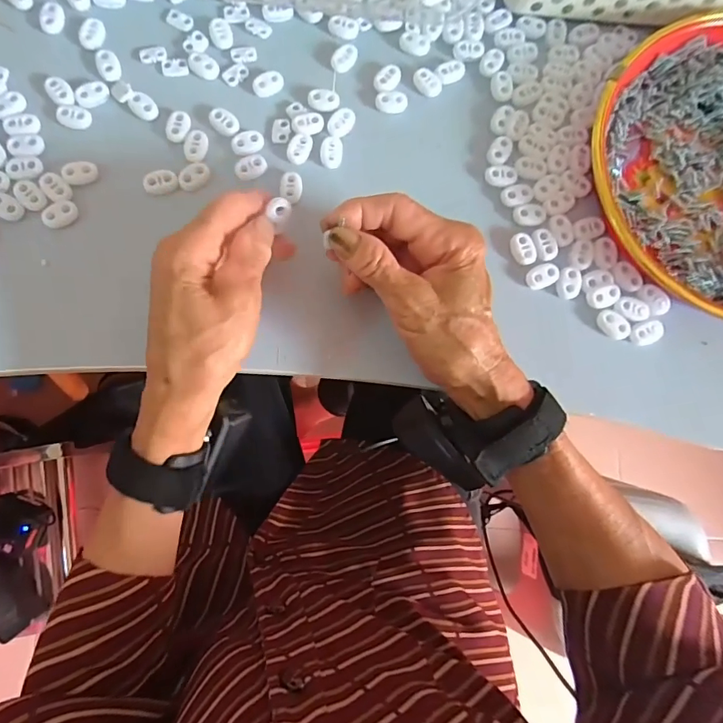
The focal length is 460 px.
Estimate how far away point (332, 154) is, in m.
0.314
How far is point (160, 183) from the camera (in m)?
0.296
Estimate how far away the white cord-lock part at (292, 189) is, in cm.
30.7
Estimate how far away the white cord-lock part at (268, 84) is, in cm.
31.9
